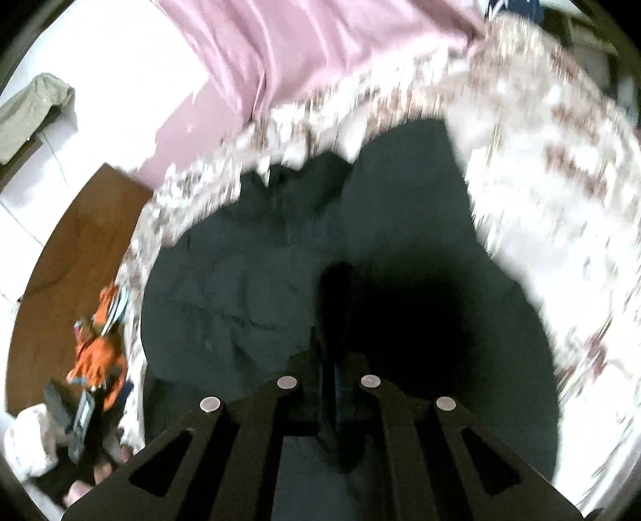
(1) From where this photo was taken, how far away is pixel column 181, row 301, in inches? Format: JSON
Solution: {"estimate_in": 12}
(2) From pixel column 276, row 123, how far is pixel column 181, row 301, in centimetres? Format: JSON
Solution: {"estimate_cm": 57}
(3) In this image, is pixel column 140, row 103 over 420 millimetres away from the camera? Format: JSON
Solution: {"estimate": true}
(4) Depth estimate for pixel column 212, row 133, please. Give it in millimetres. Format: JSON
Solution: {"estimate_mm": 1011}
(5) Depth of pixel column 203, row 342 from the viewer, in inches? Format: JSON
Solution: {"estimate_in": 10}
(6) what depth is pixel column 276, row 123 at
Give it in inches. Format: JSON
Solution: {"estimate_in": 24}
